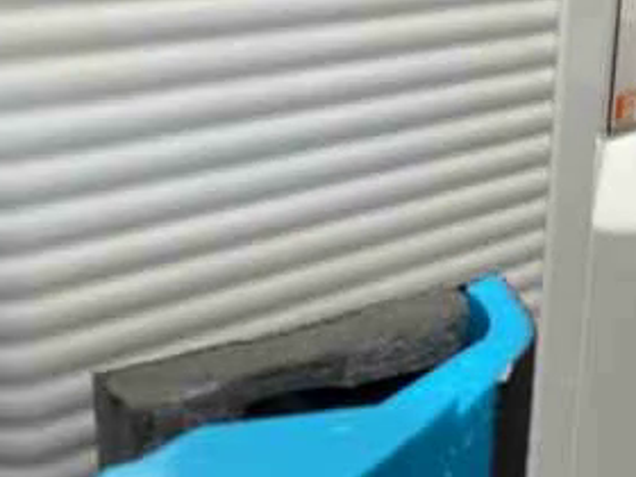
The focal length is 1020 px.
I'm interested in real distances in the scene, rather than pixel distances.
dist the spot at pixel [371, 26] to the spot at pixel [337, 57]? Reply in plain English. roughly 0.3 in
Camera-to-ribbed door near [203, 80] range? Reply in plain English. About 6.4 in from the camera.
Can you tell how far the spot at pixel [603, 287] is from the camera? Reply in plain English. It's about 9.5 in away.
